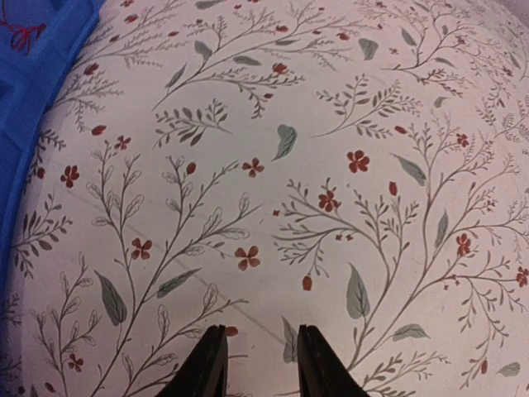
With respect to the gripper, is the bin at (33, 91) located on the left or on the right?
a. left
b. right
a. left
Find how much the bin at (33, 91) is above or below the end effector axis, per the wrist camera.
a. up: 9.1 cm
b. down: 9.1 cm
a. up: 9.1 cm
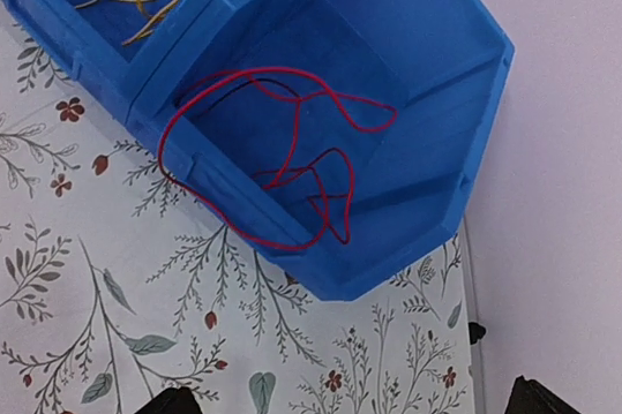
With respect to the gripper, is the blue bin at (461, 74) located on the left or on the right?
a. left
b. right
b. right
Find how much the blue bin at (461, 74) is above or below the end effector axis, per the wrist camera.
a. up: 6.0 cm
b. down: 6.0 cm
a. up: 6.0 cm
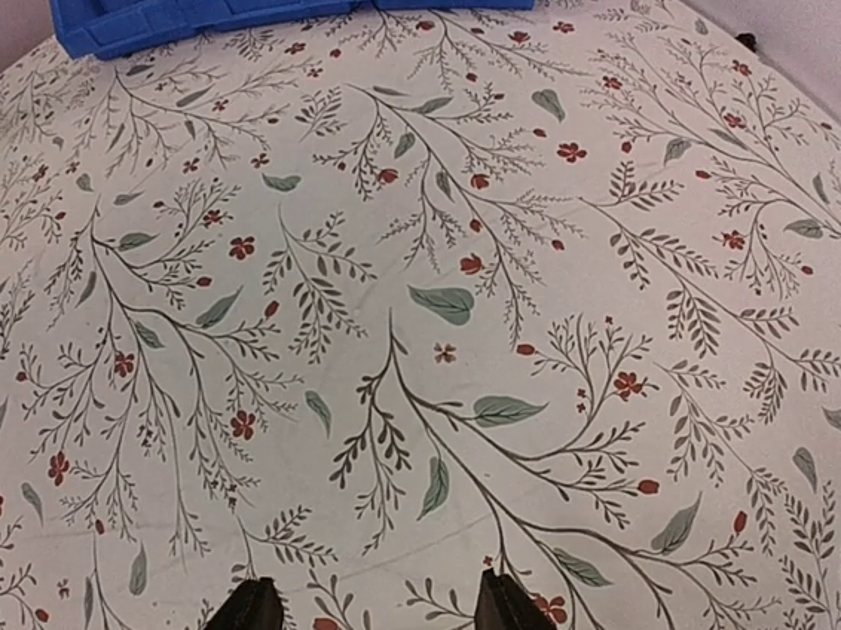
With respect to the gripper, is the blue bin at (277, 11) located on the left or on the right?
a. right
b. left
b. left
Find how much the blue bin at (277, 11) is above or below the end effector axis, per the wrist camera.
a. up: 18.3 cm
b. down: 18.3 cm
a. up: 18.3 cm
